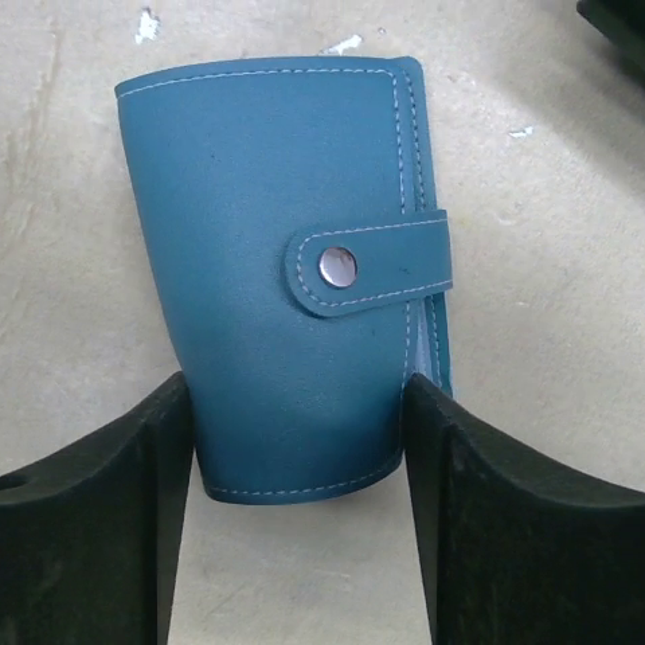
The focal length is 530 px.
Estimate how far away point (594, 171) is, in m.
0.153
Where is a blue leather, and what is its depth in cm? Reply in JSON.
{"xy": [268, 161], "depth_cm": 11.3}
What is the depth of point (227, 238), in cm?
11.4
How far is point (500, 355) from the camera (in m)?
0.161
